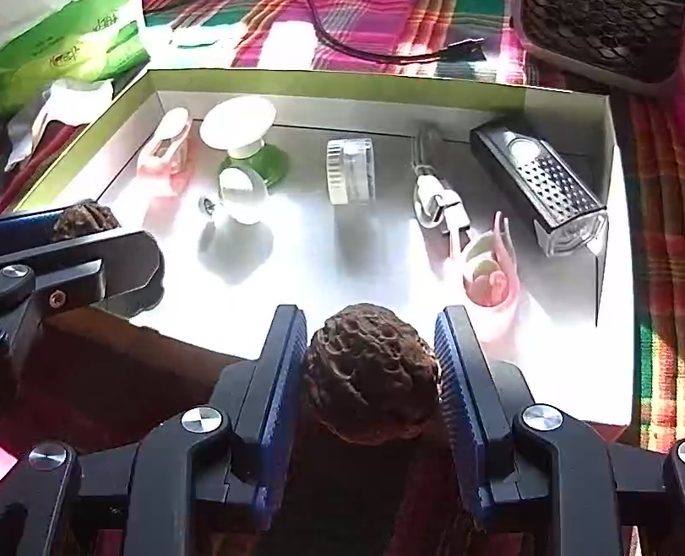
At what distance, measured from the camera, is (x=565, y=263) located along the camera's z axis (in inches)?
7.38

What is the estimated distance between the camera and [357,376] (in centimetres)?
10.4

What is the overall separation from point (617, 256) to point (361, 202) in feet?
0.362

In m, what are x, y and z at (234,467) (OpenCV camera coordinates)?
(-0.018, 0.032, 0.081)

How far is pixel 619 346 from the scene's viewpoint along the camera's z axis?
0.436ft

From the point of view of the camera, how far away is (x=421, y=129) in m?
0.238

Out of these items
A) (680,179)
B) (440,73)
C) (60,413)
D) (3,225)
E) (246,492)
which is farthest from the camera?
(440,73)

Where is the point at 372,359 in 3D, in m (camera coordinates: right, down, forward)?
(0.006, 0.017, 0.104)

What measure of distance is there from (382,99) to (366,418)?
0.170m

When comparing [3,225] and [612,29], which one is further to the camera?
[612,29]

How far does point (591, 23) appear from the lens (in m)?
0.223

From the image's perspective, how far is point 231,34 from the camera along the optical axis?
13.52 inches

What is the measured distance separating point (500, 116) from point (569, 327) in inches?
4.02

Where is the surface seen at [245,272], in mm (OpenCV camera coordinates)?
(-39, -2, 209)

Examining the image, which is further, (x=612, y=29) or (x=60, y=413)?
(x=612, y=29)

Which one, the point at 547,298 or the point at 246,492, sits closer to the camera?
the point at 246,492

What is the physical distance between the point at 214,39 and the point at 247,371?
318 millimetres

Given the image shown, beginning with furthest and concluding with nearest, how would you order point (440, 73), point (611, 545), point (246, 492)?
point (440, 73), point (246, 492), point (611, 545)

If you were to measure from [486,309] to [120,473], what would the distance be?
0.406ft

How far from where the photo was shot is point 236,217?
0.698ft

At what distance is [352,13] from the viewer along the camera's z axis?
0.337 metres

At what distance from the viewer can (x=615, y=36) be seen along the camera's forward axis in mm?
219

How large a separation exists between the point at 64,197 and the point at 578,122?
0.794 feet
